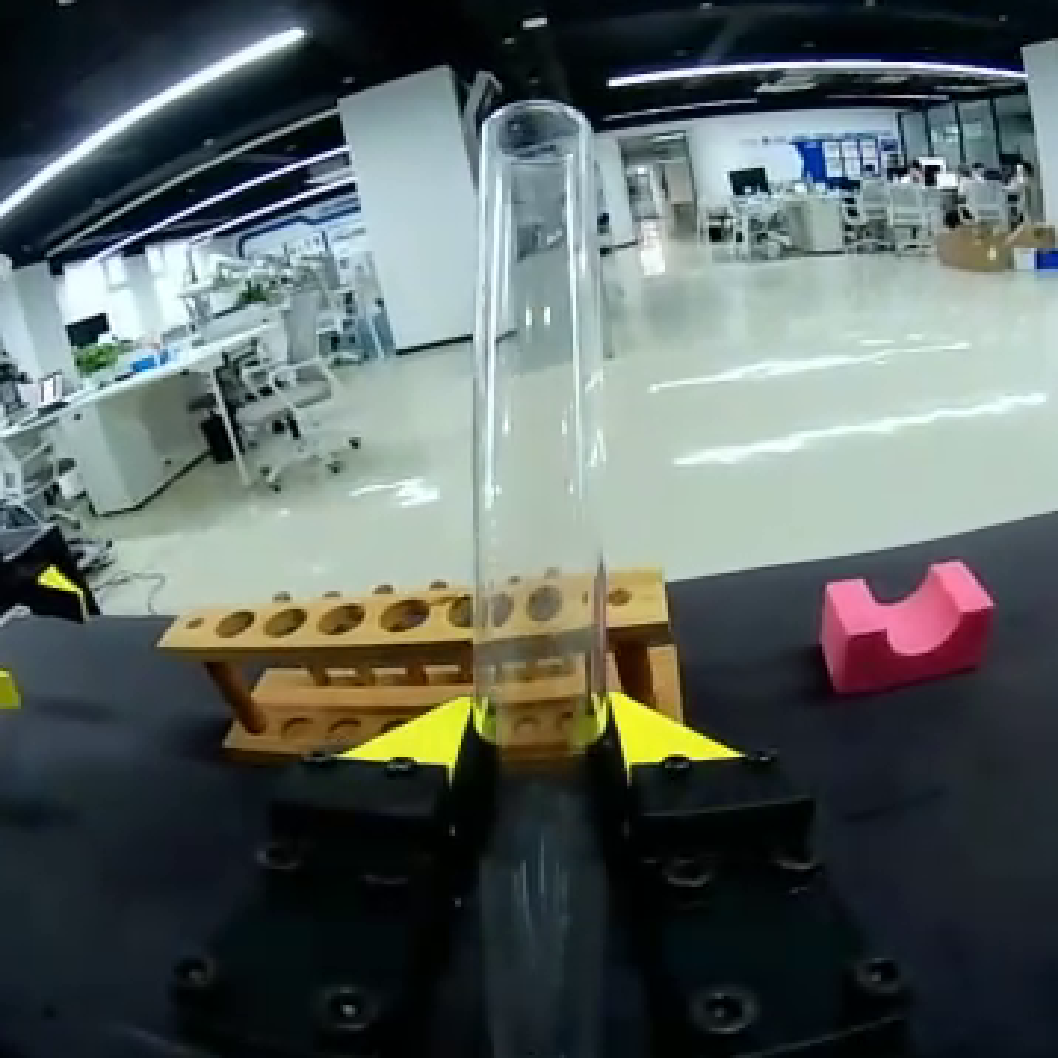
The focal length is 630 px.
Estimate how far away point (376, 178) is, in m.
4.563
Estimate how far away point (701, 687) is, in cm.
28.9
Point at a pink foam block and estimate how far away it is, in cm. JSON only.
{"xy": [929, 636], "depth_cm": 25.1}
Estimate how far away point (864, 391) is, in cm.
276.9
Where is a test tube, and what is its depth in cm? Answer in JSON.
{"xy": [542, 297], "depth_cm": 9.6}
